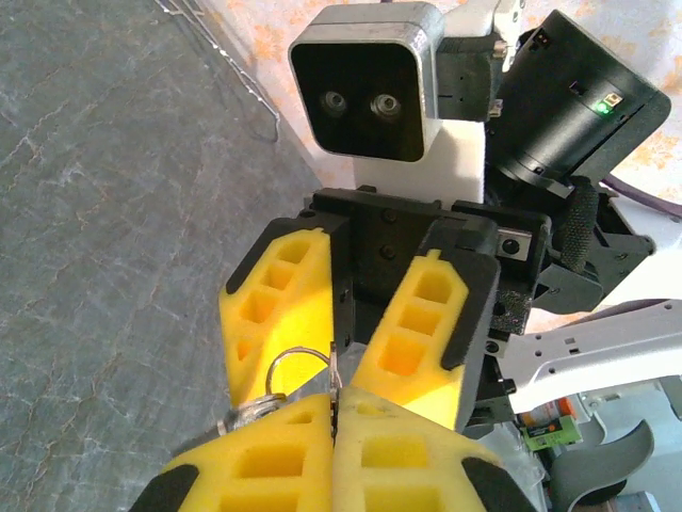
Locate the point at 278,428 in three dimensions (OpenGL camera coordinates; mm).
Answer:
(-10, -30, -74)

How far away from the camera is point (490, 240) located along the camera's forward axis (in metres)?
0.14

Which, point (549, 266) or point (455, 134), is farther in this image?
point (549, 266)

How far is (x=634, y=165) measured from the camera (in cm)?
54.0

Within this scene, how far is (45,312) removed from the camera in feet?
0.78

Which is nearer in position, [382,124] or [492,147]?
[382,124]

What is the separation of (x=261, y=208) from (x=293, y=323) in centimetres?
34.9

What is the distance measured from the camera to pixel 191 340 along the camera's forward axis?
1.016ft

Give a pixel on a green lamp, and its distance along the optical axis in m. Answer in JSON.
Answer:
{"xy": [605, 105], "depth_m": 0.174}

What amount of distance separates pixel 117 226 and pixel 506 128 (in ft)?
0.86

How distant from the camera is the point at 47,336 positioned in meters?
0.23

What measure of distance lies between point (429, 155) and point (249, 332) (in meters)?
0.09

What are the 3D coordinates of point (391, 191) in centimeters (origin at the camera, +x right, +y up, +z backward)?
(2.3, 2.7, -17.4)

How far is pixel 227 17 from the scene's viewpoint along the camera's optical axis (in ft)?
2.00

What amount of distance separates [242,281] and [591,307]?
0.20 metres

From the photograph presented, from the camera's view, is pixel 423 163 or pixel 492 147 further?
pixel 492 147

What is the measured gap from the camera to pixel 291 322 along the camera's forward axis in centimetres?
12.9

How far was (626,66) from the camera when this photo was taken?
168 millimetres
